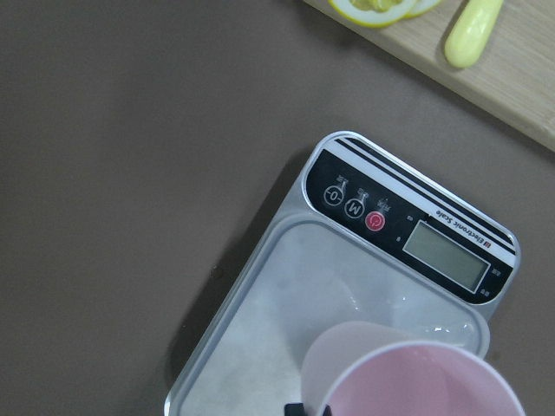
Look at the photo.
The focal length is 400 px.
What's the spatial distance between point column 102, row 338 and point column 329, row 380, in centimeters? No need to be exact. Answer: 15 centimeters.
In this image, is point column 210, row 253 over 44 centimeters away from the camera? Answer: No.
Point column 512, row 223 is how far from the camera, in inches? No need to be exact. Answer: 11 inches.
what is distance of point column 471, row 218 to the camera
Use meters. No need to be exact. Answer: 0.25 meters.
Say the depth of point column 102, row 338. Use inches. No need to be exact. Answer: 10 inches.
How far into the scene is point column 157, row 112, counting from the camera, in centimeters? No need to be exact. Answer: 24 centimeters.
